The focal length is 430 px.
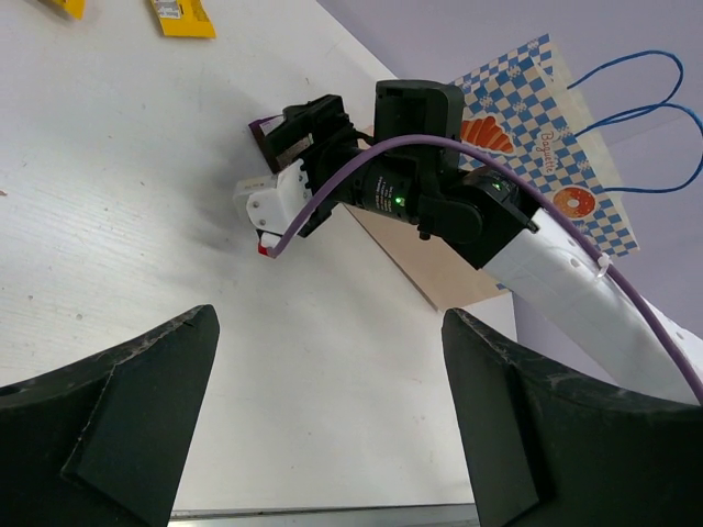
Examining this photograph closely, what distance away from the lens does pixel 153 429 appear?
0.336 feet

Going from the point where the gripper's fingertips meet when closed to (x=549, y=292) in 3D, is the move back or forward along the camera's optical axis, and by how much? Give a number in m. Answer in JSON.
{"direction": "forward", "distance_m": 0.184}

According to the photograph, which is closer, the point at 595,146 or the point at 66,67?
the point at 66,67

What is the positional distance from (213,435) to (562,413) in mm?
363

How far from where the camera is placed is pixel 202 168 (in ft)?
1.441

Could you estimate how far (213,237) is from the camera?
0.428 meters

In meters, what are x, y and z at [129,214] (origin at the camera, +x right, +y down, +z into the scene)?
(-0.187, -0.046, 0.373)

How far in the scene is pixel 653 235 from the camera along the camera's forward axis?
812 mm

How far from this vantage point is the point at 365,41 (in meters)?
0.749

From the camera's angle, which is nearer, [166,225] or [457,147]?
[457,147]

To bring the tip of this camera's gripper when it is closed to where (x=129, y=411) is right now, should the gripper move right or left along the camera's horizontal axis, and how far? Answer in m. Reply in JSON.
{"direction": "left", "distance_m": 0.040}

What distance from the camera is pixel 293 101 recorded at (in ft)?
1.850

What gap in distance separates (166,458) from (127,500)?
0.019m

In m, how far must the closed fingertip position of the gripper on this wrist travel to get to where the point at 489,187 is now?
0.226

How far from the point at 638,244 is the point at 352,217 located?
0.608m

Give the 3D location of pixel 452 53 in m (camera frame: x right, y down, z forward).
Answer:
(0.193, -0.380, 0.759)

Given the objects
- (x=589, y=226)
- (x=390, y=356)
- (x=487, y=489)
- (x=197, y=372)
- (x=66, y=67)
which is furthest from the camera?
(x=390, y=356)

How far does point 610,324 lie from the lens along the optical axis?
321 mm

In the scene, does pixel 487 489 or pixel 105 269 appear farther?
pixel 105 269

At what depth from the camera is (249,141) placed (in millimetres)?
493

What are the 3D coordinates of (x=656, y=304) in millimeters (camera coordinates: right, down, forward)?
(567, 67, 772)

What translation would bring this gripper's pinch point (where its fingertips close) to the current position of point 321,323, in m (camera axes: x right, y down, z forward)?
(-0.020, 0.047, 0.349)

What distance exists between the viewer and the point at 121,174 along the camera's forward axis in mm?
378

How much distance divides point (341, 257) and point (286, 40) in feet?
1.017

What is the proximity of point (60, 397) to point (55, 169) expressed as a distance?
341 mm

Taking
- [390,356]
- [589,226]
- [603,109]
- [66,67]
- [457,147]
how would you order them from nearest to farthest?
[457,147]
[66,67]
[589,226]
[390,356]
[603,109]

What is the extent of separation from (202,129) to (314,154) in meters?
0.133
